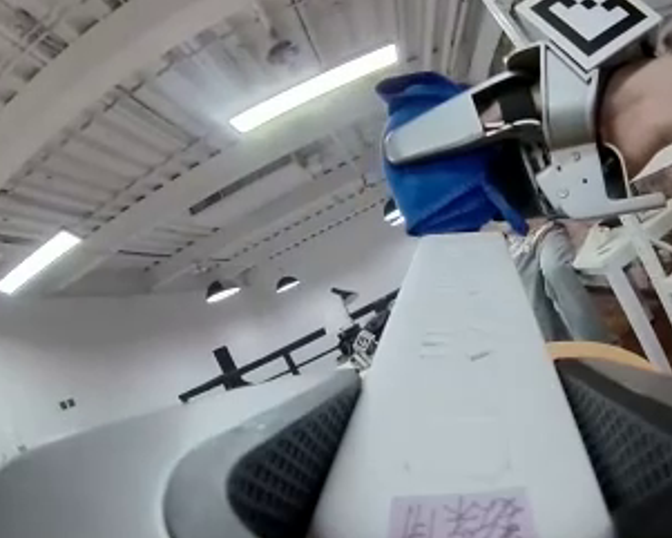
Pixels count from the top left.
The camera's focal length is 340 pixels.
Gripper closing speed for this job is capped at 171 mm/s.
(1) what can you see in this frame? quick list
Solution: A blue cloth, a long white object with a handwritten label, gripper parts, ceiling lights, a black railing and part of a person.
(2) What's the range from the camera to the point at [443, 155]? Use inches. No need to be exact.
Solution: 8 inches.
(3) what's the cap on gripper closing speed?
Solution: The gripper closing speed is capped at 171 mm/s.
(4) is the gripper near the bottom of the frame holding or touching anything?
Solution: It looks to have a long white object between its dark textured fingers.
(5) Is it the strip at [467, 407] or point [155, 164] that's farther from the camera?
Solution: Point [155, 164].
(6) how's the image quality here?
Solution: Brightly lit but a bit soft and blurry.
